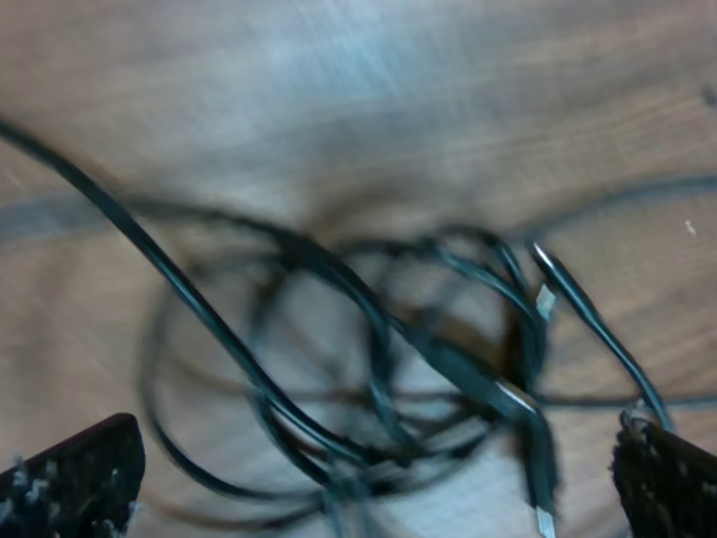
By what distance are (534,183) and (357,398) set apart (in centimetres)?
9.9

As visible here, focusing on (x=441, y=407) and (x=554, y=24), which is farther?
(x=441, y=407)

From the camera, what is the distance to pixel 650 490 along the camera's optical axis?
0.08 m

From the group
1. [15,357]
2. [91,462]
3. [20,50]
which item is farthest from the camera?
[15,357]

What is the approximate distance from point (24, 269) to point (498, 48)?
0.558 feet

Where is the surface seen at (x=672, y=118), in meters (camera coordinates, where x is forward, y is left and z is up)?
(0.160, -0.108, 0.052)

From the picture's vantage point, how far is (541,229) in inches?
6.60

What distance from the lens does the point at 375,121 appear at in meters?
0.16

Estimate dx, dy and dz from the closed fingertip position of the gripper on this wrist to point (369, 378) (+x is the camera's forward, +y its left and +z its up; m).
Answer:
(0.083, 0.000, -0.006)

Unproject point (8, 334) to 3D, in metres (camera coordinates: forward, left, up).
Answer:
(0.168, 0.118, -0.022)

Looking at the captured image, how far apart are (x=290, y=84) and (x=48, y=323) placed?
114 millimetres

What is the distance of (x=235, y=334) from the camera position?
0.17 m

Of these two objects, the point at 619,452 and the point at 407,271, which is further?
the point at 407,271

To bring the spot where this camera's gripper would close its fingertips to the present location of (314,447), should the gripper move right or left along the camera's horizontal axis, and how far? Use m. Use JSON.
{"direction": "left", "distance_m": 0.020}

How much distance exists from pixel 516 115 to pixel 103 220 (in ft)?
0.46

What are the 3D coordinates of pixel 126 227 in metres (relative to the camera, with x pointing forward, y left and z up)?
(0.161, 0.075, 0.013)

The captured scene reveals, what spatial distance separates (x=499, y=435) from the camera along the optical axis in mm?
186

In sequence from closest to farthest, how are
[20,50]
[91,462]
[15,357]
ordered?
1. [91,462]
2. [20,50]
3. [15,357]

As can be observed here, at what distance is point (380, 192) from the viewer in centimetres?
16.2

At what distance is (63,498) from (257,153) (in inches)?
4.34

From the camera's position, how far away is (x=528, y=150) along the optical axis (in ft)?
0.53

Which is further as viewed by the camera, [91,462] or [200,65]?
[200,65]

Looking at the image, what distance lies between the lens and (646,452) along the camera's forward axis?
0.08 metres

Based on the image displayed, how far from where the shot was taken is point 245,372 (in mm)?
171

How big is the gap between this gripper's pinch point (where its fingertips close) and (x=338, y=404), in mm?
87

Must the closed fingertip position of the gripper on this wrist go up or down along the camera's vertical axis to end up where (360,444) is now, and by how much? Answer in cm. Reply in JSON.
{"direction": "down", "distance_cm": 3.3}
